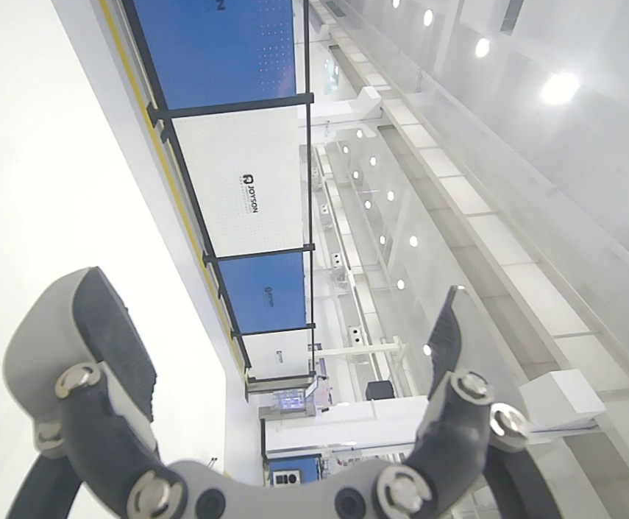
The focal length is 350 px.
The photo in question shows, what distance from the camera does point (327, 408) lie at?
182.78 inches

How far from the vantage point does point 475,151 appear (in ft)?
15.868

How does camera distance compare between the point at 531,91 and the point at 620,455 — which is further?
the point at 531,91

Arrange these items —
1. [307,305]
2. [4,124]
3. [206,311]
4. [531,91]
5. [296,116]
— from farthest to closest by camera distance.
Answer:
1. [531,91]
2. [307,305]
3. [206,311]
4. [296,116]
5. [4,124]

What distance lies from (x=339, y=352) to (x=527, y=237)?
10.547 ft

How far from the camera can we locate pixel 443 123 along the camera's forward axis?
5.356 meters

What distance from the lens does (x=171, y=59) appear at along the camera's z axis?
5.682 ft

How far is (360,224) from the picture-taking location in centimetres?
739.8

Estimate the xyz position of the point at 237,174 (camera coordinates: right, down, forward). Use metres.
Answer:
(-0.527, -0.577, 2.250)

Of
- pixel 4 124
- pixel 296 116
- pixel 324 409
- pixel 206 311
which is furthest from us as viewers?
pixel 324 409

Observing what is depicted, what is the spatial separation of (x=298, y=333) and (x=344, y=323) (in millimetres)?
2754

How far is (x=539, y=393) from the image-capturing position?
328.2cm

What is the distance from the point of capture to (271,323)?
3.523m

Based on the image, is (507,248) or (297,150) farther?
(507,248)

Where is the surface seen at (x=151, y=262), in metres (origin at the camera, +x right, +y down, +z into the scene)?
(-0.258, 0.005, 0.500)

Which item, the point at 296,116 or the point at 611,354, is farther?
the point at 611,354

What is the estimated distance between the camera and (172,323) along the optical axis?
0.574 m

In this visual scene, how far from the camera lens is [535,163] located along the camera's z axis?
4.058 m

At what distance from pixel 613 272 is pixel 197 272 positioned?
384.8 cm

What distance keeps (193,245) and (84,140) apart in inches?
92.40

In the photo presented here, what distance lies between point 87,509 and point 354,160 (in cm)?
743.1

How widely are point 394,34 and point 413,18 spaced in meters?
0.625

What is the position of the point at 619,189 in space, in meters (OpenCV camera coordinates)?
(2.741, -0.635, 3.290)
